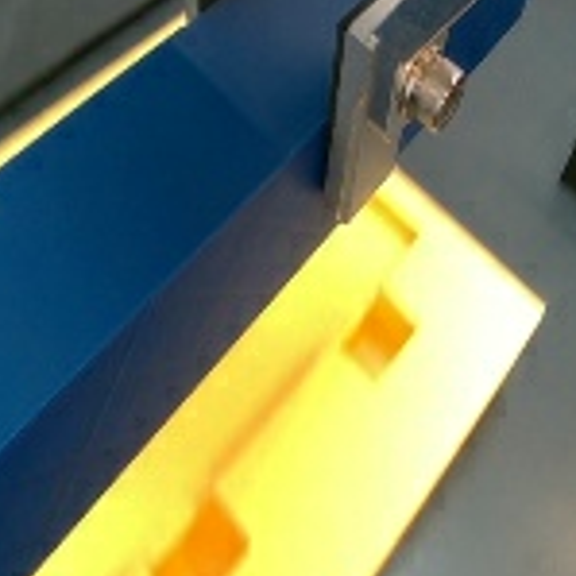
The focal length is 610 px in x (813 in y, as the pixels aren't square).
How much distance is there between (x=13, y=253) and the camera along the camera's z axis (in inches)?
4.39

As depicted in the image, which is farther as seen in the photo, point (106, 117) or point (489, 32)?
point (489, 32)

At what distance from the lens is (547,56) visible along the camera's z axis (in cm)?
44.3

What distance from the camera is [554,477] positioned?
304 mm

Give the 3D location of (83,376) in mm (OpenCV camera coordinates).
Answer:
(-36, 12, 104)

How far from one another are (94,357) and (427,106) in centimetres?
7.2

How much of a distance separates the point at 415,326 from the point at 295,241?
0.134 metres

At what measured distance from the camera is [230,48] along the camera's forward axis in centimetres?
14.3

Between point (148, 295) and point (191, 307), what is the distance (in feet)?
0.049

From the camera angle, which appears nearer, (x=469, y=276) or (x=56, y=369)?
(x=56, y=369)

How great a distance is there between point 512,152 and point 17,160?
345 millimetres

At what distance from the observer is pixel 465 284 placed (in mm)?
283

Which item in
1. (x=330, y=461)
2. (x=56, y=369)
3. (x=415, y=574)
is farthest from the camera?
(x=415, y=574)

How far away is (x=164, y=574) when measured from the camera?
22.2 centimetres

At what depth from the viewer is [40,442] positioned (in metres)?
0.103

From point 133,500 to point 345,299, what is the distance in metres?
0.115

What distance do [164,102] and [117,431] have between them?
54 mm

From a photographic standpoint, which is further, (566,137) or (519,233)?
(566,137)

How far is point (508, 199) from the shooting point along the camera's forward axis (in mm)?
380

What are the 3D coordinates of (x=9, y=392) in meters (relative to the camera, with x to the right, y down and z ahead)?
(-0.047, 0.013, 0.100)

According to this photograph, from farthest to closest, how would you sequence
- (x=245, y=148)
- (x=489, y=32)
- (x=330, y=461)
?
1. (x=330, y=461)
2. (x=489, y=32)
3. (x=245, y=148)

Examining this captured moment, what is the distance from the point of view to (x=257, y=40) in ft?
0.474

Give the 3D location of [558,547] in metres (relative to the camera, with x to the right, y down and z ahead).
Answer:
(0.123, 0.088, 0.290)
